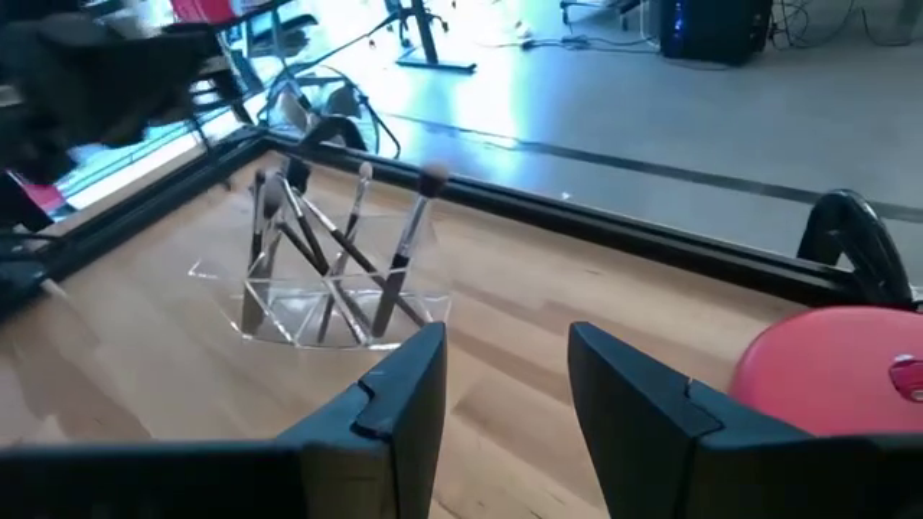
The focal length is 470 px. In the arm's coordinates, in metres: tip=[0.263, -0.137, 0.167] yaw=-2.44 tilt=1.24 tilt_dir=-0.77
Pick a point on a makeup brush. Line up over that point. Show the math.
Makeup brush: pixel (434, 178)
Where the gripper would land: below the picture
Gap right in the picture ≈ -0.053 m
Gap up in the picture ≈ 0.202 m
Picture right, in the arm's axes = (cos(yaw), sin(yaw)) = (cos(-2.44), sin(-2.44)) = (-0.764, -0.645)
Picture up, in the arm's axes = (-sin(yaw), cos(yaw)) = (0.645, -0.764)
Move = gap right × picture right + gap up × picture up = -0.053 × (-0.764, -0.645) + 0.202 × (0.645, -0.764) = (0.171, -0.120) m
Target = tip + move = (0.263, -0.137) + (0.171, -0.120) = (0.434, -0.257) m
Length of the move = √(0.171² + (-0.120)²) = 0.209 m
Already lined up (within 0.02 m)? 0.209 ≥ 0.02, so no
